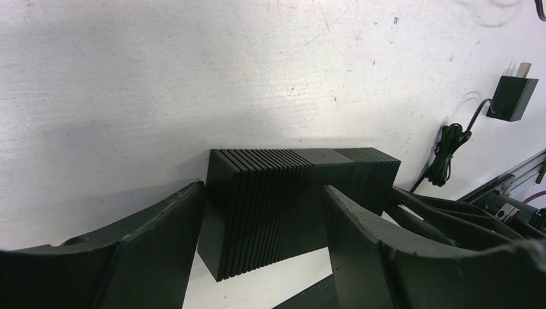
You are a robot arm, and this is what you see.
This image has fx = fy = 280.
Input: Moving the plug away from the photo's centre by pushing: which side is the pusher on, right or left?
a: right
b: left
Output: b: left
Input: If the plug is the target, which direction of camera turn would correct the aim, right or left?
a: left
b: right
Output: b: right
